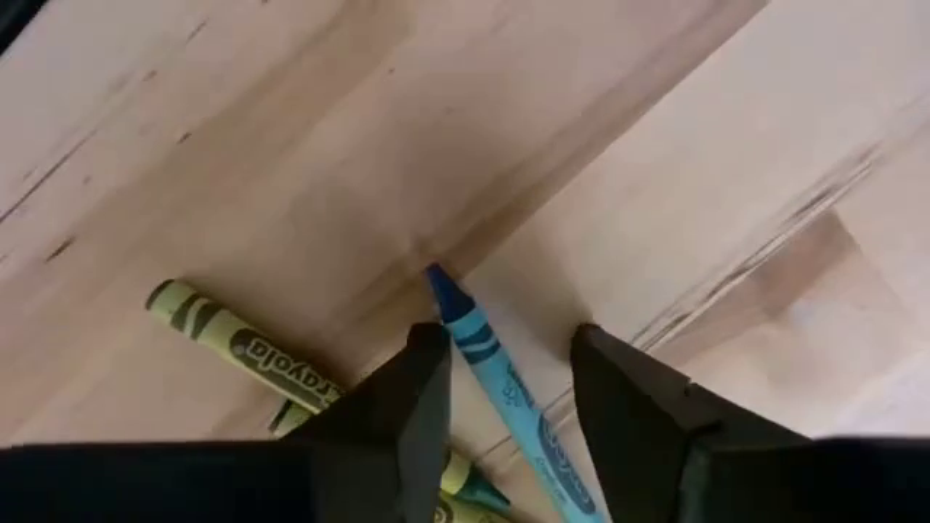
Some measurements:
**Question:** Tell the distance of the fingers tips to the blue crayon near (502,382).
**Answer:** 12 millimetres.

